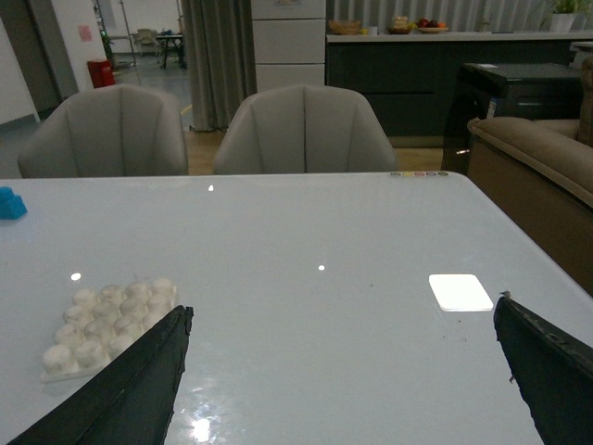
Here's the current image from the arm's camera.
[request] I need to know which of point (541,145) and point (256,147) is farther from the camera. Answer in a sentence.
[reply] Between point (541,145) and point (256,147), the greater distance from the camera belongs to point (541,145).
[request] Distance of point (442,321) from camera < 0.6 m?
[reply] Yes
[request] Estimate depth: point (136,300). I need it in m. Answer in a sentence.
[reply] The camera's distance to point (136,300) comes out to 0.447 m.
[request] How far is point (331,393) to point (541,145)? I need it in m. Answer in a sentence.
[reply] Point (331,393) and point (541,145) sit about 1.082 m from each other.
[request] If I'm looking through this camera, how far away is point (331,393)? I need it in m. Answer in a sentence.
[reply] From the lens, point (331,393) is about 0.378 m away.
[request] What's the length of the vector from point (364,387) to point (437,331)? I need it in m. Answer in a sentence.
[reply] A string stretched from point (364,387) to point (437,331) would measure 0.127 m.
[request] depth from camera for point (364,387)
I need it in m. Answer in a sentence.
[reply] The camera is separated from point (364,387) by 0.384 m.
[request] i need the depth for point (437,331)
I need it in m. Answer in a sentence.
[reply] Point (437,331) has a depth from the camera of 0.449 m.
